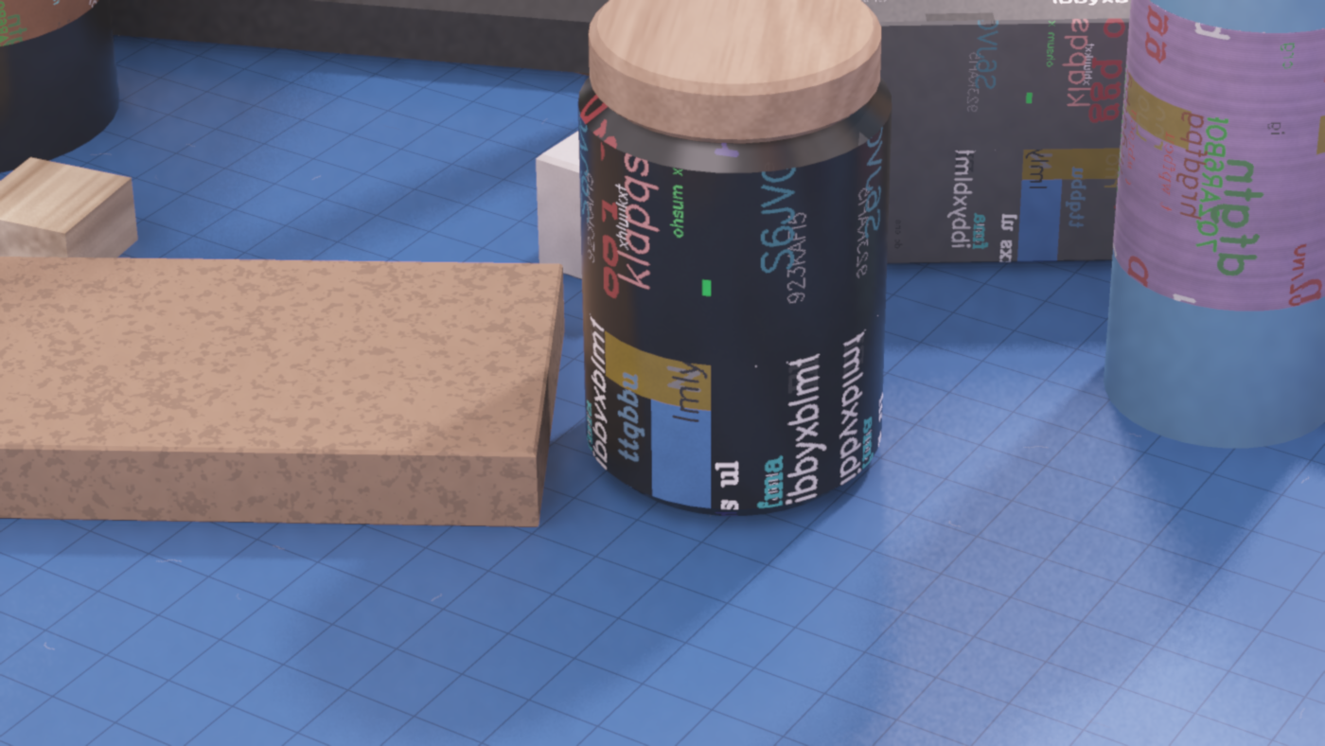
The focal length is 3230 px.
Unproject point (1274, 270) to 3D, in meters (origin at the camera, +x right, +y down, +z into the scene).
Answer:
(0.149, -0.025, 0.787)

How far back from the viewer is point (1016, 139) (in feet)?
2.85

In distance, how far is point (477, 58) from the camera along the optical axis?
1000mm

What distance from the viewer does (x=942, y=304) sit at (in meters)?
0.88

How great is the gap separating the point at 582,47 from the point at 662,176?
0.852 feet

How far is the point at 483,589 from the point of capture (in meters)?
0.76

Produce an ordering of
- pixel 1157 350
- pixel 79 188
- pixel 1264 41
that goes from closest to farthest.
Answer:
pixel 1264 41, pixel 1157 350, pixel 79 188

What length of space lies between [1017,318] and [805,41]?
0.498 ft

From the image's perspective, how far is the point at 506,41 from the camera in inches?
39.15

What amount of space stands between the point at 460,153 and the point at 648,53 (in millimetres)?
221

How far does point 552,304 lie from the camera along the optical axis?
835 millimetres

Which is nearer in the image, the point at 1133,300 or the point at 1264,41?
the point at 1264,41

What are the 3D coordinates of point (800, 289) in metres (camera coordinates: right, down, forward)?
(0.032, -0.020, 0.752)

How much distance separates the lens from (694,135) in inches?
28.85

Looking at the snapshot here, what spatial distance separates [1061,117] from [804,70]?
0.15m

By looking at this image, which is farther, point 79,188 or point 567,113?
point 567,113

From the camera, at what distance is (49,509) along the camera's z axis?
2.584 ft
